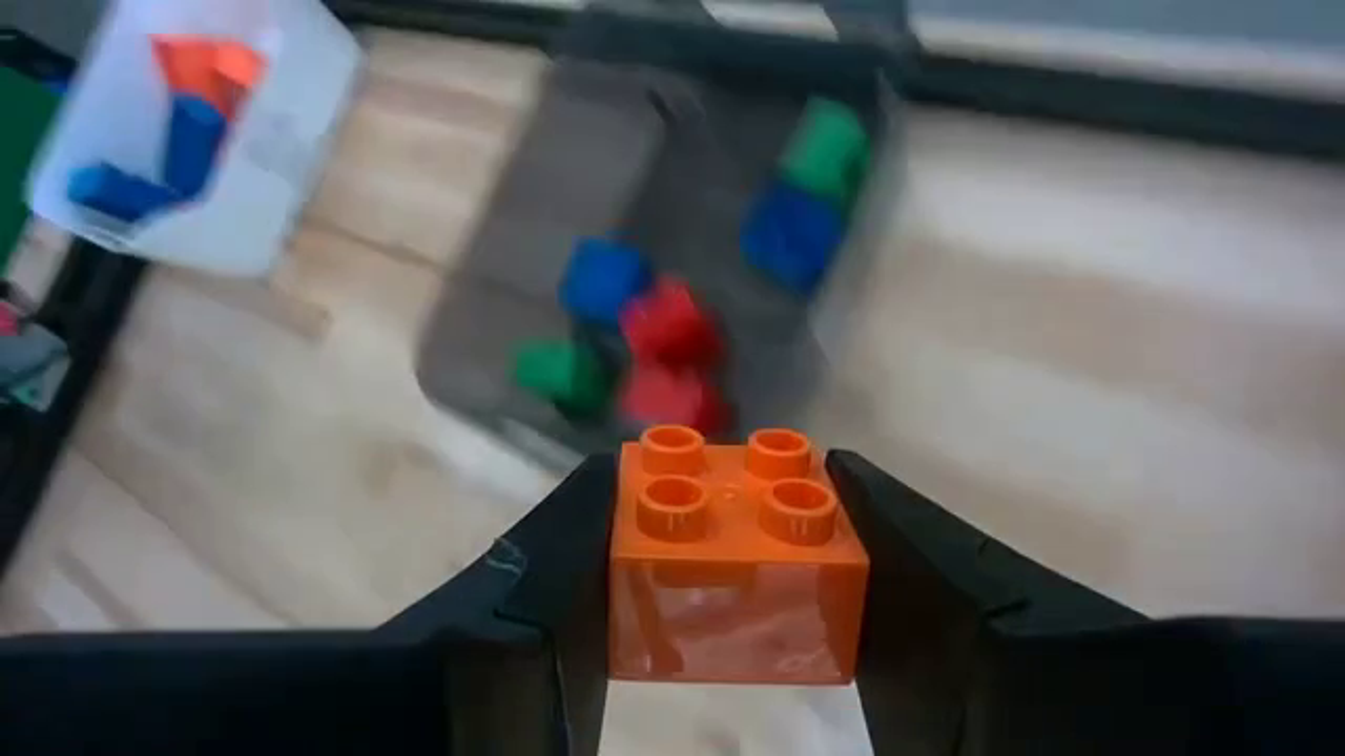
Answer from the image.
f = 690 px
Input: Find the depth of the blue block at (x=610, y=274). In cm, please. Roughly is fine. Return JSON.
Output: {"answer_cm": 29}
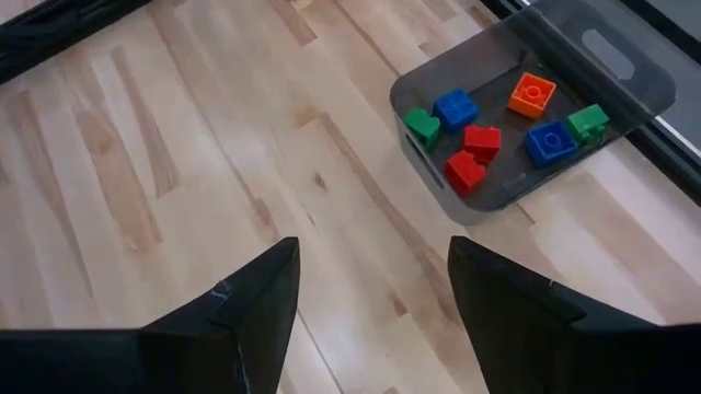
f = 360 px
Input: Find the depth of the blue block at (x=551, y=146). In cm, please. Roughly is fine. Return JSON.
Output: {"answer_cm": 32}
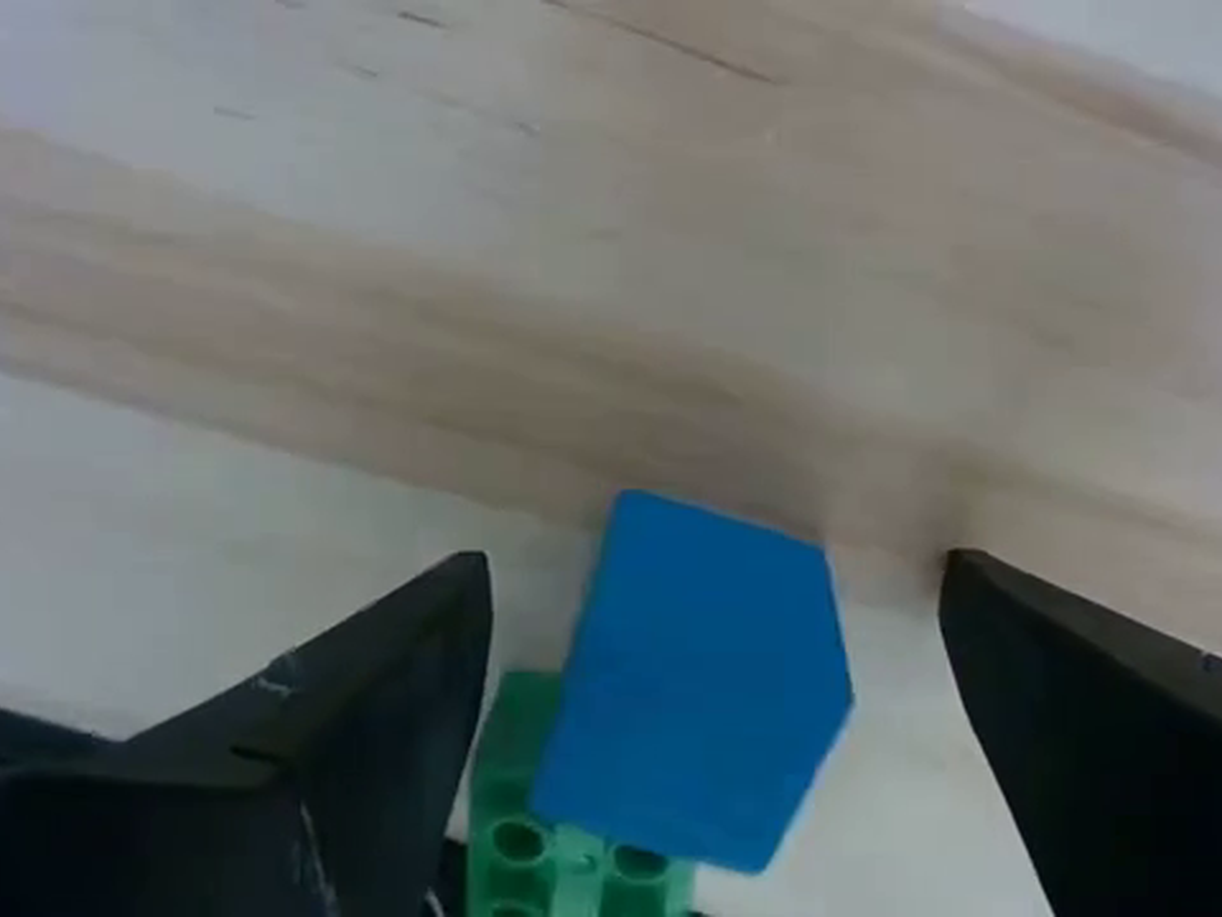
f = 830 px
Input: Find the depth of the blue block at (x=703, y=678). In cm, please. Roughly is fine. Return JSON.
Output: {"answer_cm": 9}
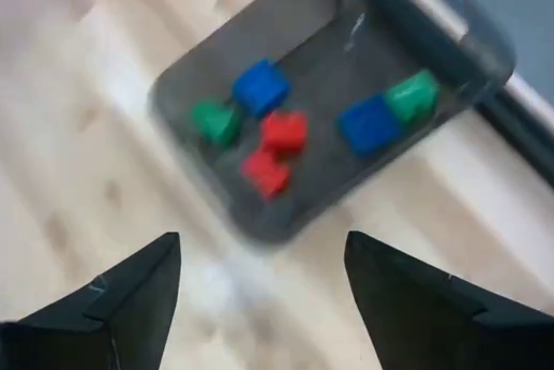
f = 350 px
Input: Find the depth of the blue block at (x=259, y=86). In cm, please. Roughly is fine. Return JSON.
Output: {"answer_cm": 28}
